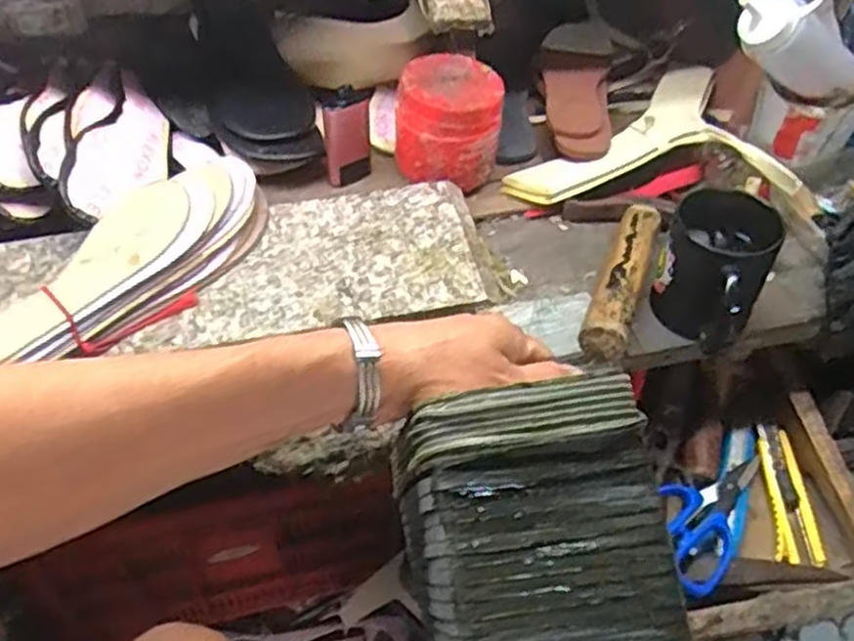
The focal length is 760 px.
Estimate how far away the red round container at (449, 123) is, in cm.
72.3
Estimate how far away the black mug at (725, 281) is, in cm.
60.4
